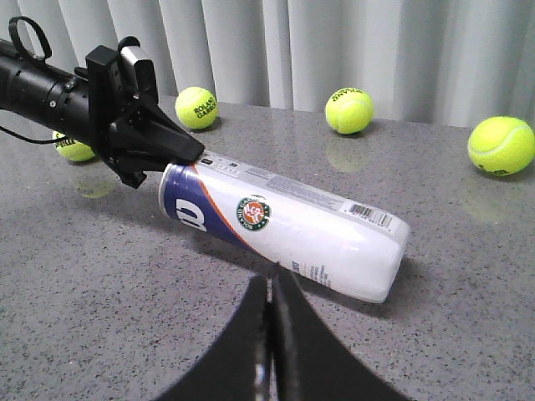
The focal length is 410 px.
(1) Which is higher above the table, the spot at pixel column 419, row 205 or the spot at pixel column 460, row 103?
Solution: the spot at pixel column 460, row 103
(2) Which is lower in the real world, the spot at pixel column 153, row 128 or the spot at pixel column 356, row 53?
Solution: the spot at pixel column 356, row 53
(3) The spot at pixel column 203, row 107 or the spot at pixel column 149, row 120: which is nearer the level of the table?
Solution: the spot at pixel column 203, row 107
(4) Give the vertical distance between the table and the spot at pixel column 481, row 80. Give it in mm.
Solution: approx. 64 millimeters
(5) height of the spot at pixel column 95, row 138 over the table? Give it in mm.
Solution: approx. 117 millimeters
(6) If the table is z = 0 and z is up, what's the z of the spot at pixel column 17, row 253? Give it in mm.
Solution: approx. 0 millimeters
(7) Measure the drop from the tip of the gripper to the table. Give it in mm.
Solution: approx. 174 millimeters
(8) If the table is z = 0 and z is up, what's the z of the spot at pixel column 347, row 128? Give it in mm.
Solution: approx. 18 millimeters
